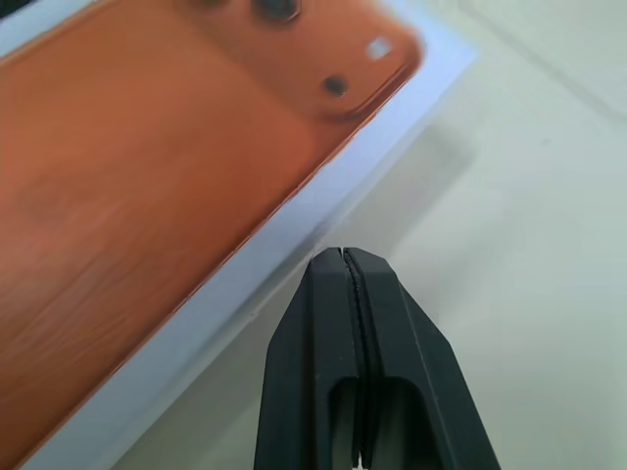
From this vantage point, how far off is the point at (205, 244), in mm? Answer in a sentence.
From the viewpoint of this photo, the point at (205, 244) is 90 millimetres away.

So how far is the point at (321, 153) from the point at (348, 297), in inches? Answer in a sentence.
The 3D distance between the point at (321, 153) and the point at (348, 297) comes to 1.7 inches.

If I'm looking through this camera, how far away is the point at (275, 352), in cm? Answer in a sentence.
Seen from the camera, the point at (275, 352) lies at a depth of 6.5 centimetres.

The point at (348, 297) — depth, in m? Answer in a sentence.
From the lens, the point at (348, 297) is about 0.071 metres away.

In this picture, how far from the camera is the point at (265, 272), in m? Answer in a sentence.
The point at (265, 272) has a depth from the camera of 0.086 metres.

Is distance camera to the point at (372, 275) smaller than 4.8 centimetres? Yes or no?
No.

